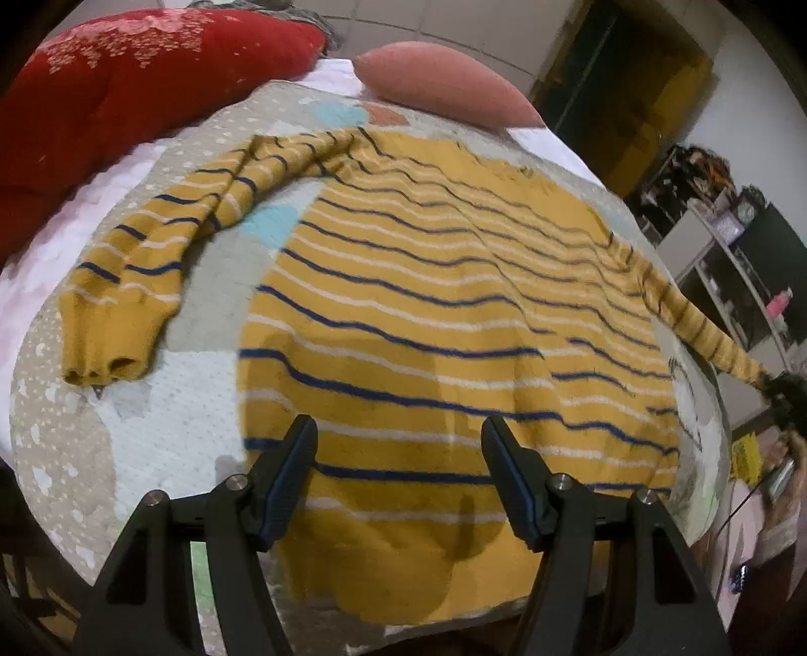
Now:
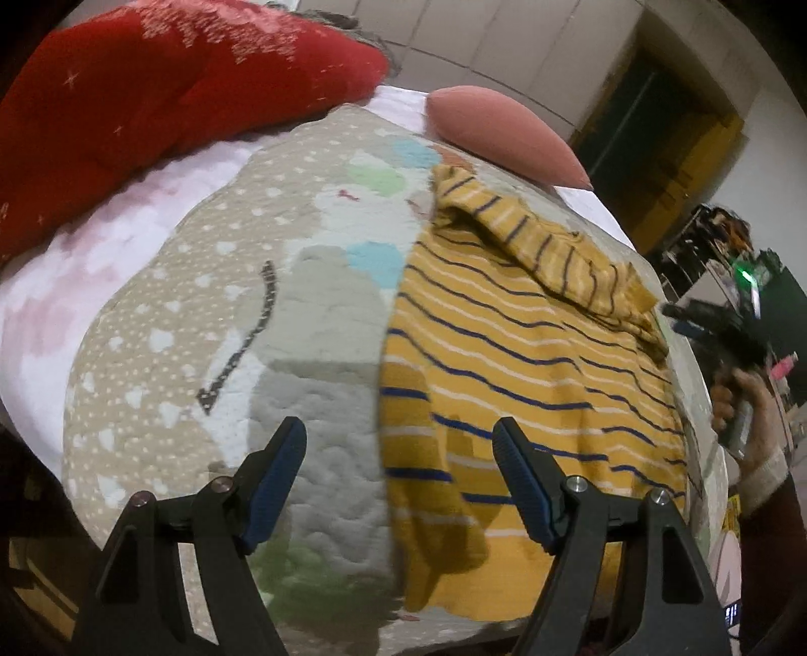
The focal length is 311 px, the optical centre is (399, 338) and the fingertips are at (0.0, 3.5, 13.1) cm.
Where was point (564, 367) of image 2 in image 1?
[494, 306]
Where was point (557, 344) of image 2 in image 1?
[484, 282]
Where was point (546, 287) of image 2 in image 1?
[478, 222]
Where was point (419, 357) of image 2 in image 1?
[292, 312]
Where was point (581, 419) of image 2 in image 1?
[516, 368]
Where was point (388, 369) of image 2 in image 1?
[250, 330]
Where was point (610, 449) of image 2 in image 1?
[568, 403]
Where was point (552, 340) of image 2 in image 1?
[477, 277]
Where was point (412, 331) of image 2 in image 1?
[286, 286]
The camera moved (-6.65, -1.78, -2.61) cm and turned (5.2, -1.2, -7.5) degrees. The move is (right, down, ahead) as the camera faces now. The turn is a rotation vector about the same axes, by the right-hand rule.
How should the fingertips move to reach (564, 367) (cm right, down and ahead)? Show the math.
In image 1: (494, 306)
Lens distortion: too large to triangulate
Depth ≈ 22.7 cm
Right of the camera ≈ 13.4 cm
Down from the camera ≈ 2.3 cm
From the fingertips = (right, down, depth) − fingertips = (13.4, 2.3, 22.7) − (0.0, 3.5, 13.1) = (13.4, -1.2, 9.6) cm
Is that point where the fingertips would close? no
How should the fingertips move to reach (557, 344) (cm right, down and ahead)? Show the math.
In image 1: (484, 282)
Lens distortion: too large to triangulate
Depth ≈ 24.0 cm
Right of the camera ≈ 13.4 cm
Down from the camera ≈ 0.5 cm
From the fingertips = (right, down, depth) − fingertips = (13.4, 0.5, 24.0) − (0.0, 3.5, 13.1) = (13.4, -3.0, 10.9) cm
Is that point where the fingertips would close? no
